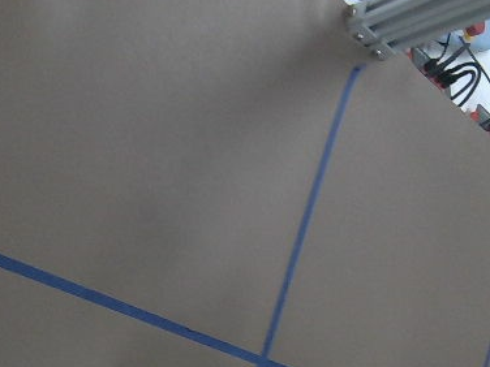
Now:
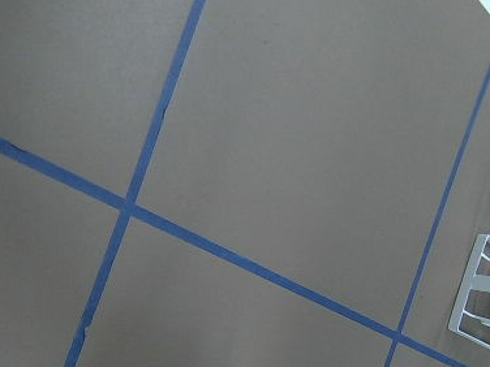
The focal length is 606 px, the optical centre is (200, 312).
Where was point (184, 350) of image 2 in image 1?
out of view
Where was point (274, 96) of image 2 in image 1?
[363, 262]
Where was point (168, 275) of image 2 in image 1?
out of view
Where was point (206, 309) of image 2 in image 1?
out of view
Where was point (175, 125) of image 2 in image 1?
[294, 295]
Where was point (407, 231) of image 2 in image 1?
[469, 351]
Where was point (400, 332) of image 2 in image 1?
out of view
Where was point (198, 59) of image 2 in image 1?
[310, 244]
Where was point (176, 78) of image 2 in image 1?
[295, 261]
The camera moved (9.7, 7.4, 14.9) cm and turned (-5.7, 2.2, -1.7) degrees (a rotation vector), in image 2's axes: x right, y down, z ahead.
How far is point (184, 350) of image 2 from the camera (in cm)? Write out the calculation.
Match in image 1: out of view, so can't triangulate
Estimated depth ≈ 54.1 cm
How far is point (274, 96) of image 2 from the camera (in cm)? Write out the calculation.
Match in image 1: (363, 262)
Lens distortion: small
Without the rotation = (363, 262) rotated by (5.7, -2.2, 1.7) degrees = (343, 206)
Parallax in y = 206 − 96 = 110 px
Pixels from centre = 206 − 312 = -106 px
Depth = (focal length × move down − pixels from centre × move ahead) ÷ parallax = (606 × 7.4 − (-106) × 14.9) ÷ 110 = (4484.4 − (-1579.4)) ÷ 110 = 6063.8 ÷ 110 = 55.1 cm
